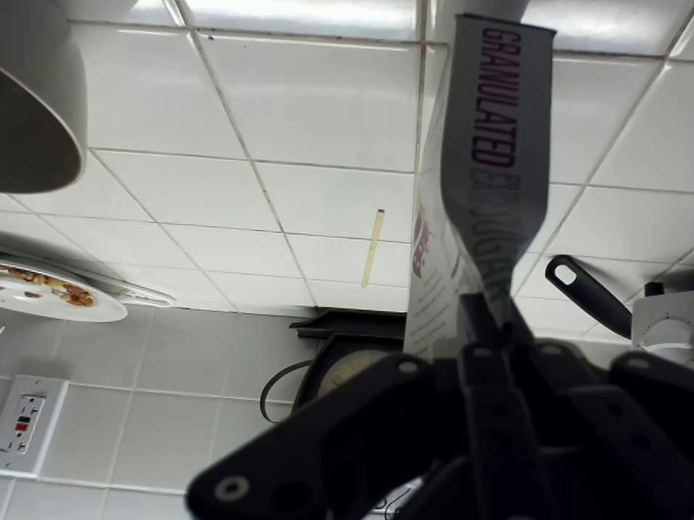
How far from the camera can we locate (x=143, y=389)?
705 mm

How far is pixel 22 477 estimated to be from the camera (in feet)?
2.311

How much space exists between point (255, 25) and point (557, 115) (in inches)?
6.15

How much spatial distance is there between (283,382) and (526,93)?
558mm

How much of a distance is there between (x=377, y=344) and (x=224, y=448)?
0.233m

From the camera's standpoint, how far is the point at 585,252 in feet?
1.371

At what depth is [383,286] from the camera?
1.838ft

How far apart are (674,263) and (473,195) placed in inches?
13.31

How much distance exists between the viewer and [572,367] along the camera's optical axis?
11.7cm

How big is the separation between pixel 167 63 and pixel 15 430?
63.9 cm

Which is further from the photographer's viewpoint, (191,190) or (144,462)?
(144,462)

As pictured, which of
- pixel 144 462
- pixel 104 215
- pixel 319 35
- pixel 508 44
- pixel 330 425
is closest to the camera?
pixel 330 425

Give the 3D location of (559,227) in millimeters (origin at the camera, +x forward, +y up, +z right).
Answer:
(385, 24, 159)

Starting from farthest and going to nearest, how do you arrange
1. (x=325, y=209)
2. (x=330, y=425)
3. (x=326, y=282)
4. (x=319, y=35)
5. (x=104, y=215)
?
(x=326, y=282) → (x=104, y=215) → (x=325, y=209) → (x=319, y=35) → (x=330, y=425)

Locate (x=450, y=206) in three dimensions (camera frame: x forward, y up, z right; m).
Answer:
(0.167, 0.017, 0.033)

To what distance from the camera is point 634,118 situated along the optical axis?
263 millimetres

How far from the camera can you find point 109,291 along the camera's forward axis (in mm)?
685

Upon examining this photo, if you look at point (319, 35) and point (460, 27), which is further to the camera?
point (319, 35)

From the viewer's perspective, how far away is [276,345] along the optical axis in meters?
0.697

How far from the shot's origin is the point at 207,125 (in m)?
0.329

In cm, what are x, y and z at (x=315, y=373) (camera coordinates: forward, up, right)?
(62.3, -13.2, -3.6)

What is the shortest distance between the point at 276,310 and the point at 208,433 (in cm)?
17.1

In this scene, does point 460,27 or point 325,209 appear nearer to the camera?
point 460,27
